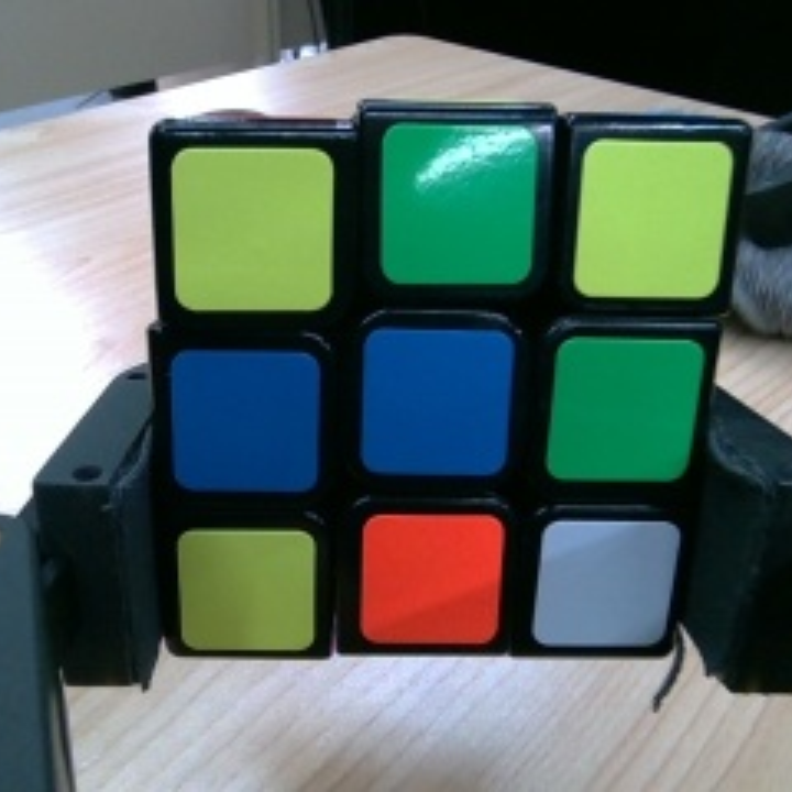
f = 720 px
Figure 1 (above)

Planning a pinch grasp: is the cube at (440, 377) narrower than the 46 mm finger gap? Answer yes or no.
no
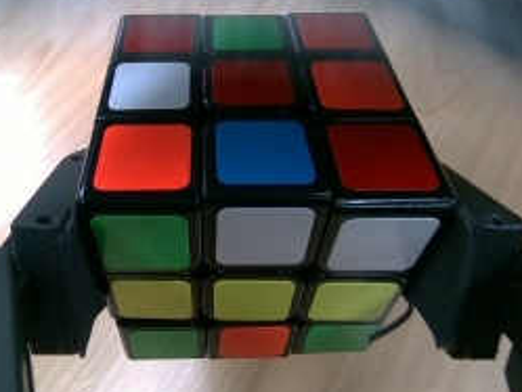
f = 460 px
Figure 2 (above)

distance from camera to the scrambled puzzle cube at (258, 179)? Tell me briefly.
Roughly 78 mm from the viewpoint.
